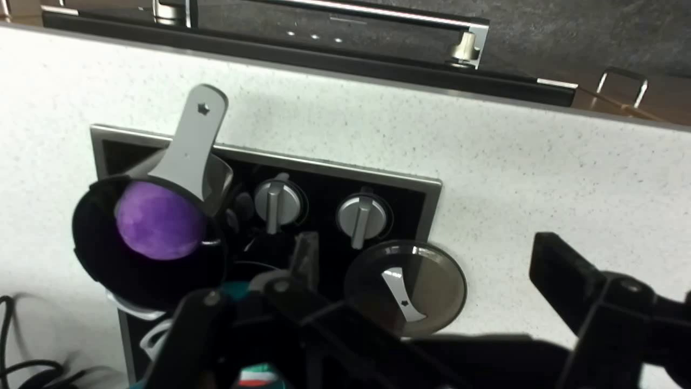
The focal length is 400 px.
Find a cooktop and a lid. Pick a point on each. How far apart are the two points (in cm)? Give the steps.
Cooktop: at (324, 189), depth ~ 33.7 cm
Lid: at (418, 287), depth ~ 35.8 cm
Difference in the image plane ~ 12.1 cm
Depth difference = 35.8 - 33.7 = 2.1 cm
Straight-line distance = sqrt(difference in the image plane**2 + depth difference**2) = sqrt(12.1**2 + 2.1**2) = 12.3 cm
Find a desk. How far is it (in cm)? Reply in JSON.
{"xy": [513, 173], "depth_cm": 31.8}
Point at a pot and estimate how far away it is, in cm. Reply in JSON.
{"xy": [157, 281], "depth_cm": 31.1}
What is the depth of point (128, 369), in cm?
46.2
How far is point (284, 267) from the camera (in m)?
0.38
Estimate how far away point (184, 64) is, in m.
0.31
